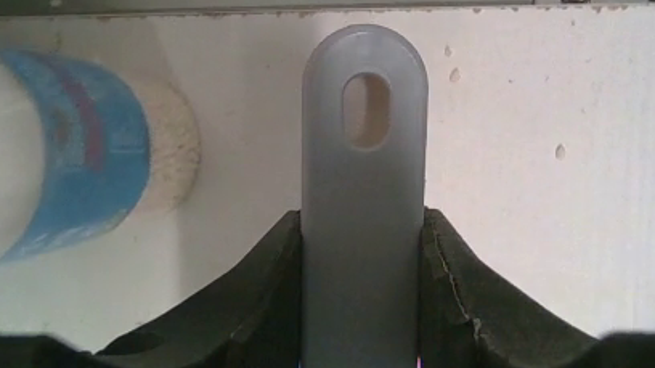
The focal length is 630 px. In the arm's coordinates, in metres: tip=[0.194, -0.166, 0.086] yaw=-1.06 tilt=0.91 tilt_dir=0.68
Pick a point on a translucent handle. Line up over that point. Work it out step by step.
Translucent handle: at (365, 151)
Spot straight below the gripper: (393, 209)
Error right in the picture ≈ 0.011 m, ignoring height (the point only appears left of the landing spot because of the viewpoint)
Error up in the picture ≈ 0.018 m
Picture right, in the arm's axes = (cos(yaw), sin(yaw)) = (cos(-1.06), sin(-1.06)) = (0.489, -0.872)
Picture up, in the arm's axes = (-sin(yaw), cos(yaw)) = (0.872, 0.489)
Move = error right · picture right + error up · picture up = 0.011 · (0.489, -0.872) + 0.018 · (0.872, 0.489) = (0.021, -0.001) m
Target = tip + move = (0.194, -0.166) + (0.021, -0.001) = (0.215, -0.167) m
Length of the move = √(0.021² + (-0.001)²) = 0.021 m
Lined up already (within 0.02 m)? 0.021 ≥ 0.02, so no
